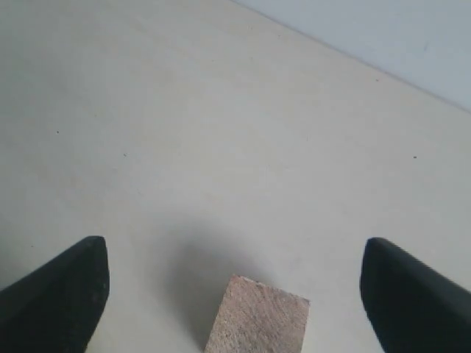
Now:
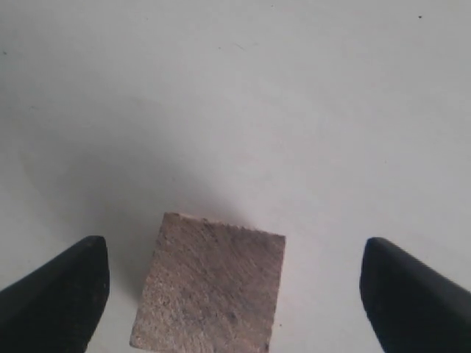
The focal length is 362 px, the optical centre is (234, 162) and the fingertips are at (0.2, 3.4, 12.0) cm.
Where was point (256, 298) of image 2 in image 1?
[288, 340]
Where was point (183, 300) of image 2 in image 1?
[239, 335]
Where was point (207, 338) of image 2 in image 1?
out of view
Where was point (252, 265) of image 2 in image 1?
[287, 317]
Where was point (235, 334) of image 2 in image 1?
out of view
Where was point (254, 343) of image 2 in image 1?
out of view
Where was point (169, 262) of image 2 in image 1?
[232, 307]
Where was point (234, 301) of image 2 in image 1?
[273, 340]
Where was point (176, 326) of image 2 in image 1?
[233, 352]
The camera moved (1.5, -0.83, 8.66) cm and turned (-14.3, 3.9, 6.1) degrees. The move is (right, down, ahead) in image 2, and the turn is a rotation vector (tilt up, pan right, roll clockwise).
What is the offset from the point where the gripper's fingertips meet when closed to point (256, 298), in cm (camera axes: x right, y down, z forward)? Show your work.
In image 1: (288, 340)
Lens distortion: small
With the camera's turn undone = (288, 340) rotated by (14.3, -3.9, -6.1) degrees = (272, 233)
Parallax in y = 233 - 298 = -65 px
Pixels from centre = 233 - 162 = 71 px
Depth = (focal length * move down - pixels from centre * move ahead) / parallax = (362 * (-0.83) - 71 * 8.66) / (-65) = (-300.46 - 614.86) / (-65) = -915.32 / (-65) = 14.1 cm
Right of the camera = (x - centre x) * depth / focal length = (256 - 234) * 14.1 / 362 = 0.9 cm
Down from the camera = (y - centre y) * depth / focal length = (298 - 162) * 14.1 / 362 = 5.3 cm
From the fingertips = (right, down, depth) - fingertips = (0.9, 5.3, 14.1) - (0.2, 3.4, 12.0) = (0.7, 1.9, 2.1) cm
Would closing now pinch that exact spot? no
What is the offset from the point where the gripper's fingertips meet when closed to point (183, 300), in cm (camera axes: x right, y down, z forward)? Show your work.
In image 1: (239, 335)
Lens distortion: small
With the camera's turn undone = (239, 335) rotated by (14.3, -3.9, -6.1) degrees = (227, 234)
Parallax in y = 234 - 300 = -66 px
Pixels from centre = 234 - 162 = 72 px
Depth = (focal length * move down - pixels from centre * move ahead) / parallax = (362 * (-0.83) - 72 * 8.66) / (-66) = (-300.46 - 623.52) / (-66) = -923.98 / (-66) = 14.0 cm
Right of the camera = (x - centre x) * depth / focal length = (183 - 234) * 14.0 / 362 = -2.0 cm
Down from the camera = (y - centre y) * depth / focal length = (300 - 162) * 14.0 / 362 = 5.3 cm
From the fingertips = (right, down, depth) - fingertips = (-2.0, 5.3, 14.0) - (0.2, 3.4, 12.0) = (-2.2, 1.9, 2.0) cm
Would closing now pinch that exact spot? no
